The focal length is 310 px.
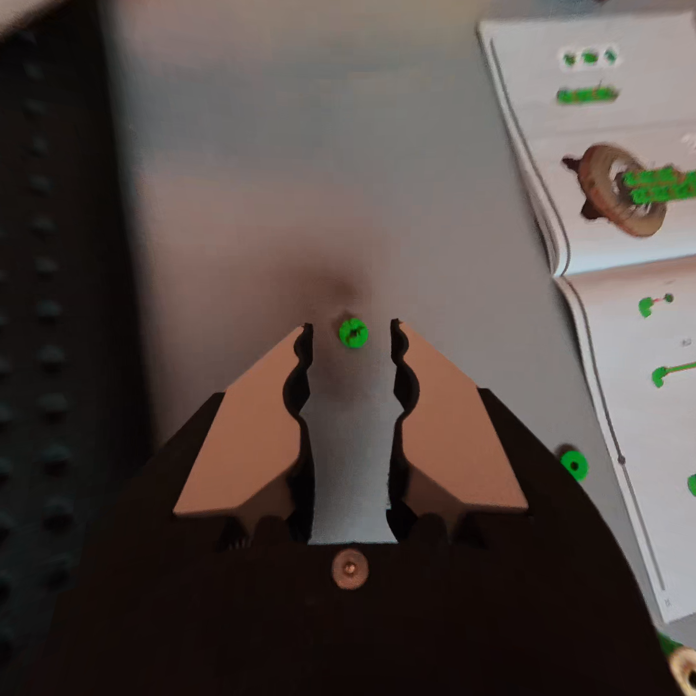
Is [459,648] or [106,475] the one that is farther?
[106,475]

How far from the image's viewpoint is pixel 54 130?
0.162 meters

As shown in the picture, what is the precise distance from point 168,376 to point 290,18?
249 mm

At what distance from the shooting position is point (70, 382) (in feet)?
0.457

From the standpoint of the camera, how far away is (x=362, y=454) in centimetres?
16.2

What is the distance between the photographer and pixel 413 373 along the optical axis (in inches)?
3.95

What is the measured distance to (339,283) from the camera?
17.9 cm

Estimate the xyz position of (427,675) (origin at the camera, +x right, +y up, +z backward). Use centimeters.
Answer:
(1.0, -4.2, -3.9)

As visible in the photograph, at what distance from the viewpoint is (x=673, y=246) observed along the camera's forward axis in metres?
0.190

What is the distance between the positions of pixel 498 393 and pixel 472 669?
0.151 metres

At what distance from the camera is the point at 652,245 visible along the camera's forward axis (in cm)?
18.9

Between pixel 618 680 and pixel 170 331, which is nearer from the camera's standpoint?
pixel 618 680

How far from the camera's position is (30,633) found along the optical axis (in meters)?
0.120

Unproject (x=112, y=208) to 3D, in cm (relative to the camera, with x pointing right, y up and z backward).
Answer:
(-12.3, 7.4, -16.7)

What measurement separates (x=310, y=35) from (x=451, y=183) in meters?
0.140

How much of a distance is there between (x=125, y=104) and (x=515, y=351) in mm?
275

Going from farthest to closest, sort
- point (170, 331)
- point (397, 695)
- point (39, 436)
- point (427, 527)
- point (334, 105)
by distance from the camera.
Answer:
point (334, 105) > point (170, 331) > point (39, 436) > point (427, 527) > point (397, 695)

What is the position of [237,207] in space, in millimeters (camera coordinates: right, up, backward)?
(-64, 82, -184)

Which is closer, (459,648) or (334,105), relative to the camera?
(459,648)

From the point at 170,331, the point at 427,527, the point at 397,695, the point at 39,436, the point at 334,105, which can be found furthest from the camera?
the point at 334,105

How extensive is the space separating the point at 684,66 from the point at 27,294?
0.446 m

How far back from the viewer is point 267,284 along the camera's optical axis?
17.6cm

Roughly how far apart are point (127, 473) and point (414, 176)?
22.4cm
